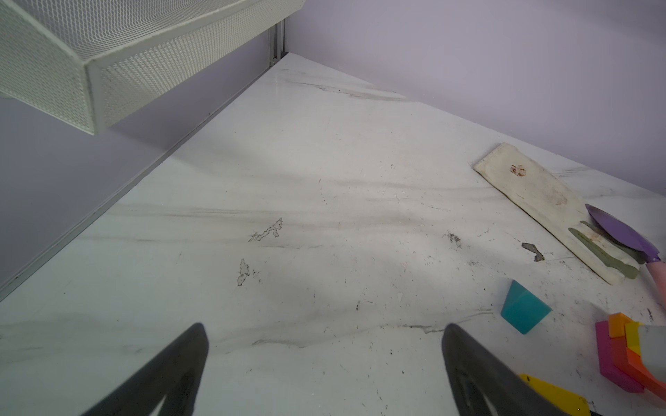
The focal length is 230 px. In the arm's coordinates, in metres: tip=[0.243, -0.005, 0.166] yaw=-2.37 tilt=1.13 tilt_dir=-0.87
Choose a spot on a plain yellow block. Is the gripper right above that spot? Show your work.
Plain yellow block: pixel (567, 400)
Where the gripper would land: (297, 375)
Gap right in the picture ≈ 0.242 m
Gap up in the picture ≈ -0.019 m
Picture right, in the arm's axes = (cos(yaw), sin(yaw)) = (cos(-2.37), sin(-2.37)) = (-0.717, -0.697)
Picture up, in the arm's axes = (-sin(yaw), cos(yaw)) = (0.697, -0.717)
Move = gap right × picture right + gap up × picture up = 0.242 × (-0.717, -0.697) + (-0.019) × (0.697, -0.717) = (-0.187, -0.155) m
Goal = tip + move = (0.243, -0.005) + (-0.187, -0.155) = (0.056, -0.160) m
Length of the move = √((-0.187)² + (-0.155)²) = 0.243 m
Lined up (within 0.02 m)? 0.243 ≥ 0.02, so no
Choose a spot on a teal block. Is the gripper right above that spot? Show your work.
Teal block: pixel (523, 311)
Where the gripper would land: (297, 375)
Gap right in the picture ≈ 0.252 m
Gap up in the picture ≈ 0.056 m
Picture right, in the arm's axes = (cos(yaw), sin(yaw)) = (cos(-2.37), sin(-2.37)) = (-0.717, -0.697)
Picture up, in the arm's axes = (-sin(yaw), cos(yaw)) = (0.697, -0.717)
Move = gap right × picture right + gap up × picture up = 0.252 × (-0.717, -0.697) + 0.056 × (0.697, -0.717) = (-0.142, -0.216) m
Goal = tip + move = (0.243, -0.005) + (-0.142, -0.216) = (0.101, -0.221) m
Length of the move = √((-0.142)² + (-0.216)²) = 0.258 m
Lined up (within 0.02 m)? 0.258 ≥ 0.02, so no
